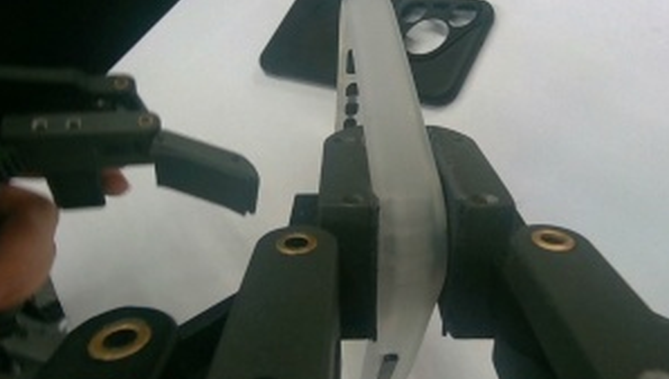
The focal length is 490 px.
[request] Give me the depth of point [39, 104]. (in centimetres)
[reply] Around 18.0cm
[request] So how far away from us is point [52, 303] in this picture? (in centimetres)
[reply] Around 36.9cm
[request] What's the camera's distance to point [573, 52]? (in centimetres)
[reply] Around 26.0cm
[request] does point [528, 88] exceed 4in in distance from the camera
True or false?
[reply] True
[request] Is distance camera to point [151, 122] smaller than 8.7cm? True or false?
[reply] False
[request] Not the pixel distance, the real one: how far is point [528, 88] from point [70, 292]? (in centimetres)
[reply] Around 34.1cm
